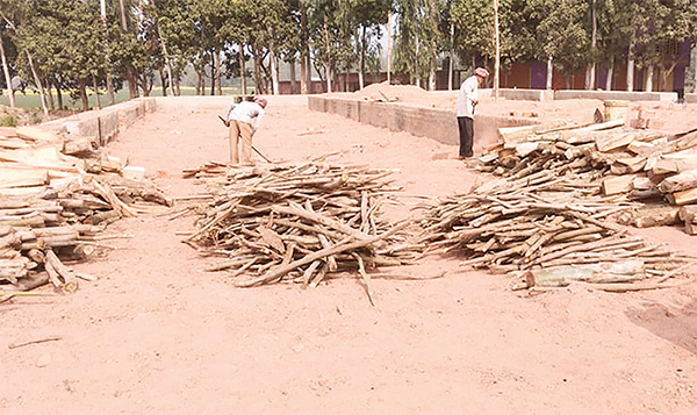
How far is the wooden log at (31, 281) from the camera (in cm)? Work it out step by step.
Edge pixels: (14, 289), (49, 276)
Real size ≈ 28.0 cm
Size in the image = √((49 - 14)² + (289 - 276)²) = 37 px
Focal length ≈ 630 px
Depth = focal length × real size / size in the image = 630 × 28.0 / 37 = 476.8 cm
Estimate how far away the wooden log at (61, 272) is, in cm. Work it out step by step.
Edge pixels: (49, 249), (74, 292)
Real size ≈ 38.6 cm
Size in the image = √((74 - 49)² + (292 - 249)²) = 50 px
Depth = focal length × real size / size in the image = 630 × 38.6 / 50 = 486.4 cm
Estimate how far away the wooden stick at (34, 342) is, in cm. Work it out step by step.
Edge pixels: (8, 347), (61, 337)
Real size ≈ 33.5 cm
Size in the image = √((61 - 8)² + (347 - 337)²) = 54 px
Depth = focal length × real size / size in the image = 630 × 33.5 / 54 = 390.8 cm
